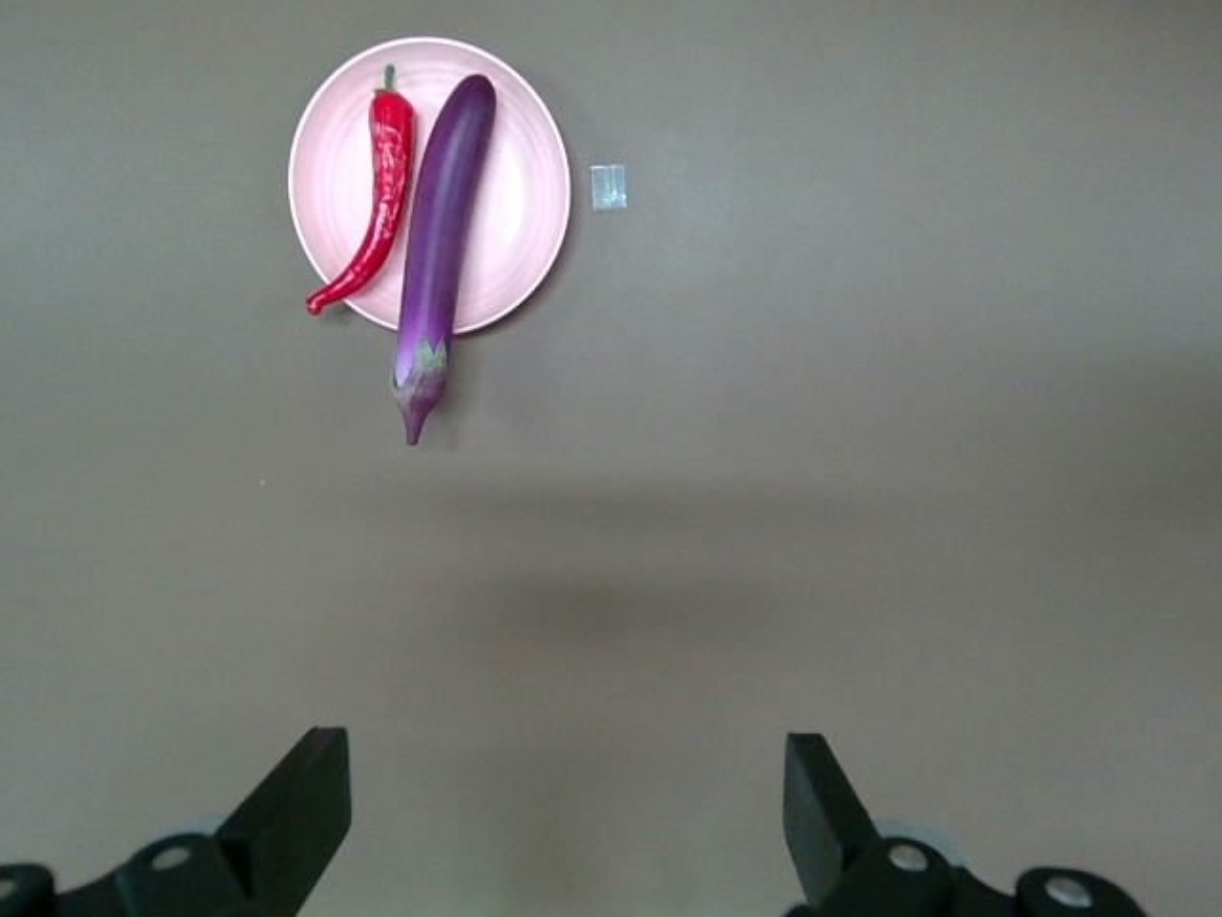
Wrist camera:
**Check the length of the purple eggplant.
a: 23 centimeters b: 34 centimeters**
a: 23 centimeters

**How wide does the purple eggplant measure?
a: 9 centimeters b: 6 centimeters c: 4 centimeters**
c: 4 centimeters

